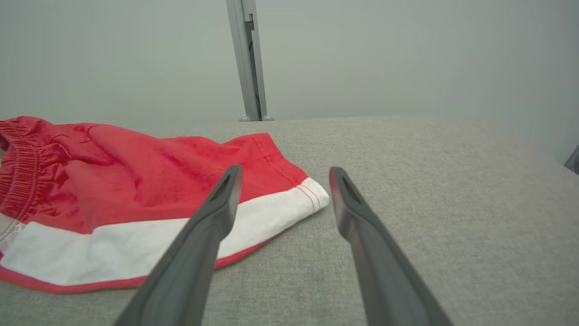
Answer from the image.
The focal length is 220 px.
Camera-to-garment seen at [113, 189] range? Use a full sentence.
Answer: In this image, the depth of the garment seen at [113, 189] is roughly 17.1 centimeters.
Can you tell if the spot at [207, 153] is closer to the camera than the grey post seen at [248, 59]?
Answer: Yes
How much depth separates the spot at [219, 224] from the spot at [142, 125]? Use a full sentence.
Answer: Along the optical axis, the spot at [142, 125] is offset behind the spot at [219, 224] by 60.6 centimeters.
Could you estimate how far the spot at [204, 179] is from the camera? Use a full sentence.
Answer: Looking through the camera, the spot at [204, 179] is about 19.0 centimeters away.
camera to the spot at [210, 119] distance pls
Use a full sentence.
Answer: The depth at the spot at [210, 119] is 66.8 centimeters.
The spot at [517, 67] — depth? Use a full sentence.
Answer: The depth of the spot at [517, 67] is 53.5 centimeters.
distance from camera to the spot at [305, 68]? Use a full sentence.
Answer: The spot at [305, 68] has a depth from the camera of 57.5 centimeters.
